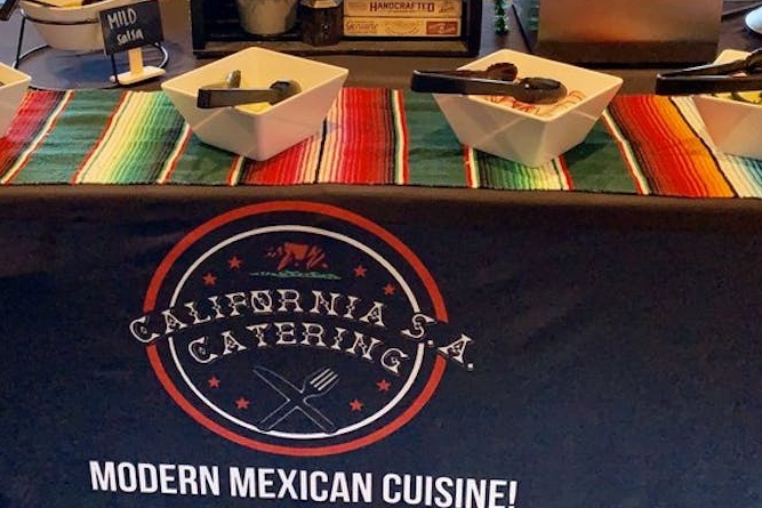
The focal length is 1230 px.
Tell me the distance from the camera to the black sign holder clip seen at (133, 39). Answer in cm. Just the number. Answer: 181
Along the viewing direction, how far away is the white square bowl seen at (530, 120)? Answer in cm. Just the number. Answer: 151
Distance of the surface at (96, 33) from the lens? Answer in cm. Just the number. Answer: 185
What depth does the camera see the metal tongs seen at (751, 81) at? Answer in cm. Just the number. Answer: 157
